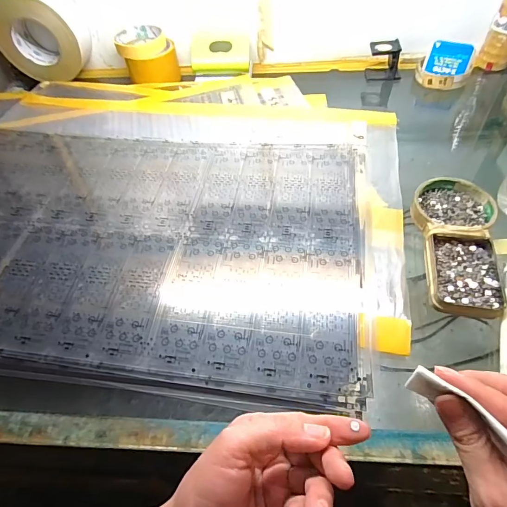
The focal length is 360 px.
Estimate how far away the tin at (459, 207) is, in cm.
39.7
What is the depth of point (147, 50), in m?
0.595
